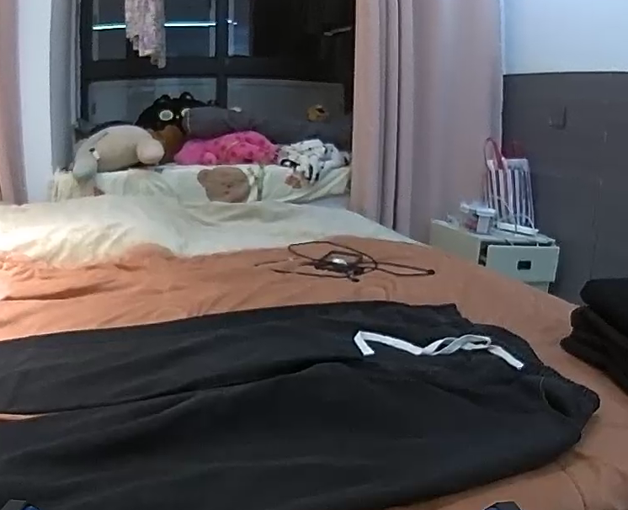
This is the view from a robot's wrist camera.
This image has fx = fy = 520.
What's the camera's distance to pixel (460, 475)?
About 0.42 metres from the camera.
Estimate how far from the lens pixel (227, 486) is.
Depth: 0.40 metres.
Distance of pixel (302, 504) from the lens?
Pixel (302, 504) sits about 0.37 metres away.
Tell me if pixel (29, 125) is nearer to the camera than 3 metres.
yes
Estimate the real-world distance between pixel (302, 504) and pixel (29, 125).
I'd say 1.59 metres.
